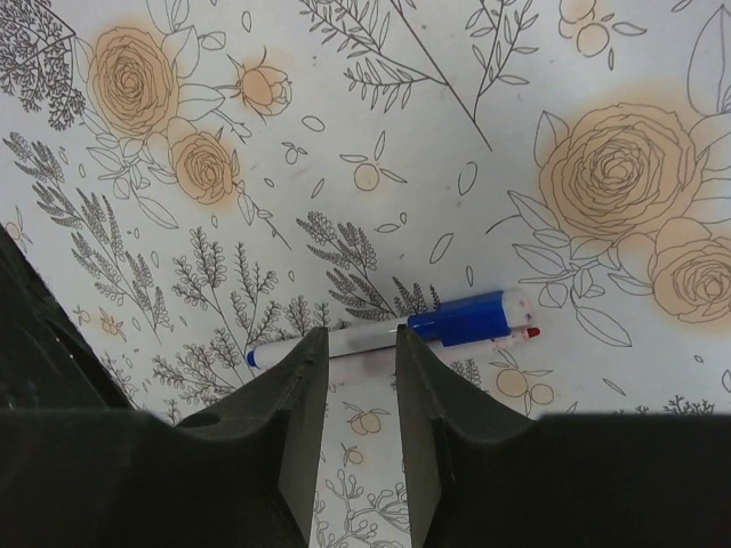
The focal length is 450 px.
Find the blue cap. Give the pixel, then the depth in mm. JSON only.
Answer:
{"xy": [463, 319], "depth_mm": 147}

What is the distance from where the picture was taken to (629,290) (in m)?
0.139

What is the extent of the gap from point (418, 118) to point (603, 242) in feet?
0.226

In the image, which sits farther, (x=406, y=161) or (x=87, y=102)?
(x=87, y=102)

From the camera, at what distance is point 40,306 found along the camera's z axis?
22.5 cm

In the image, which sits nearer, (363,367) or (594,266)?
(594,266)

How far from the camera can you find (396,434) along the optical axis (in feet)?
0.599

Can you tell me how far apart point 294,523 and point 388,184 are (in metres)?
0.105

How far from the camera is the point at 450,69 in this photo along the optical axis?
0.134 metres

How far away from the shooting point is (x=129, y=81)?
16.7 cm

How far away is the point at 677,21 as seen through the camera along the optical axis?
0.115m

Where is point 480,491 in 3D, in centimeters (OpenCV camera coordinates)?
(1.3, 2.4, 5.1)

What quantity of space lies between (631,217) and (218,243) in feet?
0.476

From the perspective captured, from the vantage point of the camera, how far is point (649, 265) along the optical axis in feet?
0.443

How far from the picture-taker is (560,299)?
0.479 ft

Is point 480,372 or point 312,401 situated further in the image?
point 480,372

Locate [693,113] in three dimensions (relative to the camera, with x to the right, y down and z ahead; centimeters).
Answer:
(8.9, -4.5, 12.0)
